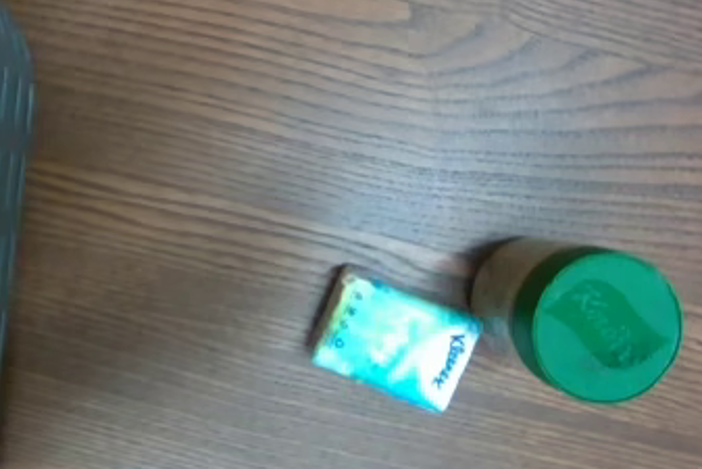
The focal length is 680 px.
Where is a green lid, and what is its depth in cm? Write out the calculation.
Location: (596, 317)
Opposite edges: (522, 285), (673, 361)
Span in the image = sqrt((673 - 522)^2 + (361 - 285)^2) = 169 px
Physical span: about 6.9 cm
Depth = focal length * physical span / span in the image = 680 * 6.9 / 169 = 27.8 cm
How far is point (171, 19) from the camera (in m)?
0.351
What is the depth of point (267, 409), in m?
0.368
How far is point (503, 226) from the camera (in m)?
0.364
